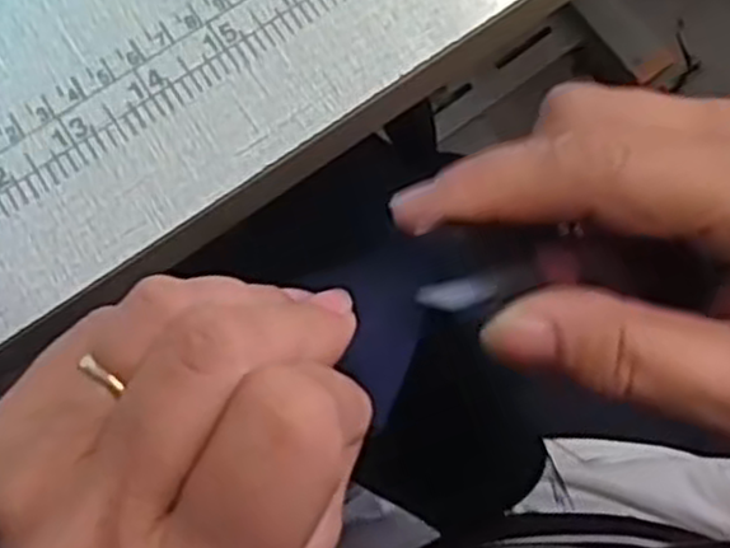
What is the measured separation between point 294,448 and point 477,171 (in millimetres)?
73

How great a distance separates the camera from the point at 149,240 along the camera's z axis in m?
0.252

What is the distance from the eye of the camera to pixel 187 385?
0.150 metres

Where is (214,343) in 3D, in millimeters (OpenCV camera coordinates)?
(-25, 11, 152)

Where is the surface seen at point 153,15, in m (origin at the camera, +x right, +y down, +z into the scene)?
(-0.063, -0.077, 0.260)

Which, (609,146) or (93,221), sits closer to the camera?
(609,146)

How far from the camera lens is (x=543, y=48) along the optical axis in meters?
1.043

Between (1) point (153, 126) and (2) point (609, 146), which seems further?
(1) point (153, 126)

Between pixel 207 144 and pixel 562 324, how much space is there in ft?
0.384

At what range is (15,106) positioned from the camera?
255 mm

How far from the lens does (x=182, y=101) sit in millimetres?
258

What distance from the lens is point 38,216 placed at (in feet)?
0.827

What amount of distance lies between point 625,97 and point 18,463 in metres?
0.142

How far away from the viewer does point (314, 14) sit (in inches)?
10.31

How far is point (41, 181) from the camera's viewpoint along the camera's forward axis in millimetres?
253

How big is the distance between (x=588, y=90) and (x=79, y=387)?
0.401 feet

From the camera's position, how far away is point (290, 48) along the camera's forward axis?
260mm

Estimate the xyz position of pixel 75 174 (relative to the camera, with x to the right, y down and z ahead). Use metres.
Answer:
(-0.082, -0.028, 0.254)

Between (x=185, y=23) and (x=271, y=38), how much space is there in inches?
1.03

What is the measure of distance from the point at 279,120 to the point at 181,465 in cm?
13.1
